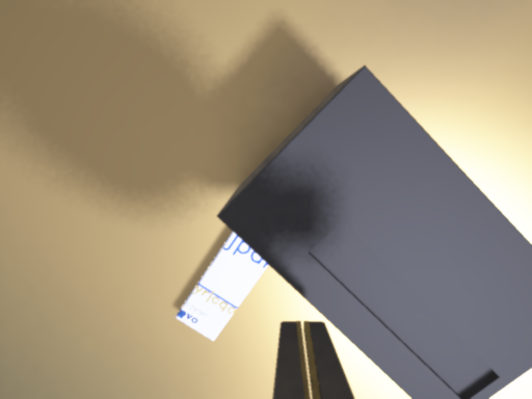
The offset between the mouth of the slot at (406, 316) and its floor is 0.3 cm.
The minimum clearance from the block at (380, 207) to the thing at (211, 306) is 0.9 cm.
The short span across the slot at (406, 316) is 1.6 cm.
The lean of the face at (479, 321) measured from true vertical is 90°.
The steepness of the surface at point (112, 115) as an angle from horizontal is 0°.
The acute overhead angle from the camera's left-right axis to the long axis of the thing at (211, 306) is 56°.
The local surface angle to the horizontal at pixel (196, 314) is 0°.
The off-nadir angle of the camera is 13°.
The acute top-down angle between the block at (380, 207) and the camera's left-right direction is 44°.
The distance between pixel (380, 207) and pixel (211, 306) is 11.1 cm.
